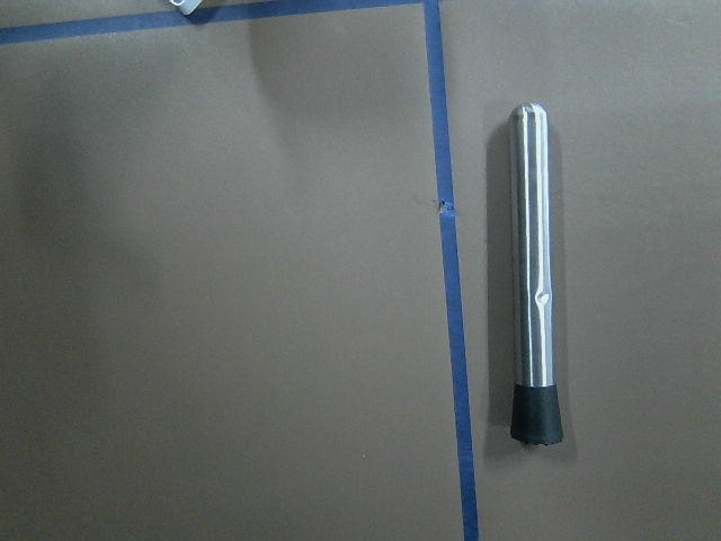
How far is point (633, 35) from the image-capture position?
1.080 feet

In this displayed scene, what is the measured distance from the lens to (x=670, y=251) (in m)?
0.337

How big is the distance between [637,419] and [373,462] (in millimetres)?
175

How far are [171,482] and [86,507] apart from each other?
0.061 metres

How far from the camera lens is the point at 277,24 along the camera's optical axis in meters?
0.330

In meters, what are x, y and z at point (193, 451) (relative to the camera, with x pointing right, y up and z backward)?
(-0.111, -0.117, -0.346)

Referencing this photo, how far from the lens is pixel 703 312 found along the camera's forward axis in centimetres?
33.9

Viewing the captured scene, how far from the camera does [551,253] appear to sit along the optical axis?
0.338 m

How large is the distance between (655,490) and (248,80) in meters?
0.377

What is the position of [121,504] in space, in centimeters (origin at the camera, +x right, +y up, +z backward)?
(-16.0, -15.4, -34.8)

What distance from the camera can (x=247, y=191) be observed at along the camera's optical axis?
1.104 ft

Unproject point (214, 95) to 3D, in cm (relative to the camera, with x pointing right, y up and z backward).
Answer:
(-9.3, 11.3, -33.3)

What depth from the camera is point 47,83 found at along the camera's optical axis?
333 mm

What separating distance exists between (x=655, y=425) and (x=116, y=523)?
14.28 inches

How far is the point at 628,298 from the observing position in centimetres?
33.9

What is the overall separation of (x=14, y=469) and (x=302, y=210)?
25.9 centimetres

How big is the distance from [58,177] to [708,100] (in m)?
0.418

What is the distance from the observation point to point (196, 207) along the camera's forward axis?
33.7 cm
